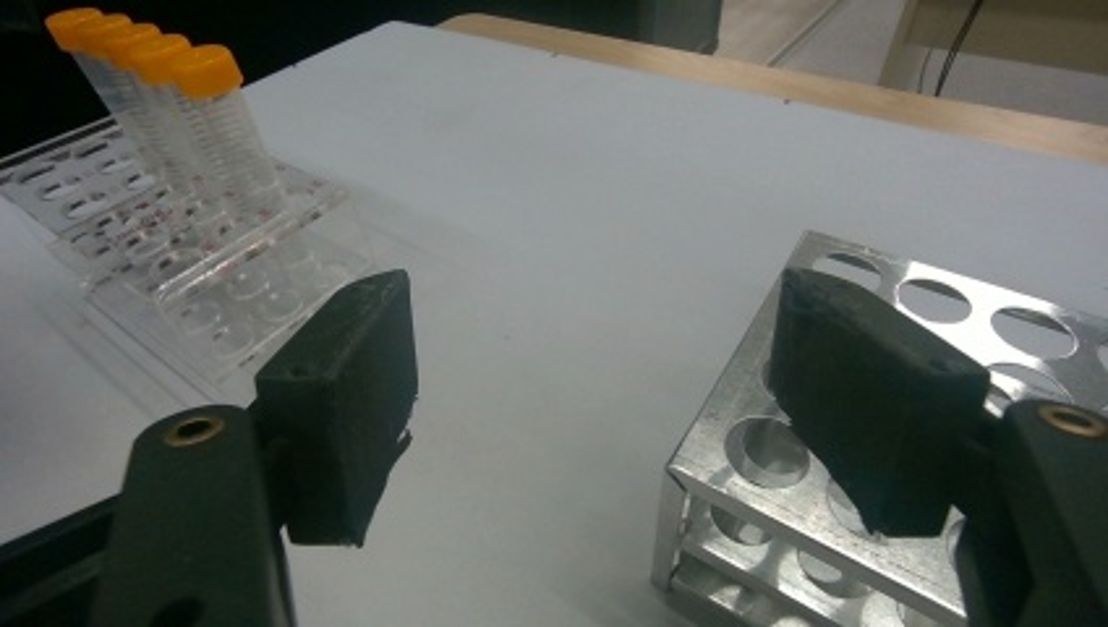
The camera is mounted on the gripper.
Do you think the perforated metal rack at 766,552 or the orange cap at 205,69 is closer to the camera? perforated metal rack
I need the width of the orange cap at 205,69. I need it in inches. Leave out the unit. 0.8
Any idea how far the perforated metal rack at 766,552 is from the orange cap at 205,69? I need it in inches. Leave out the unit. 9.2
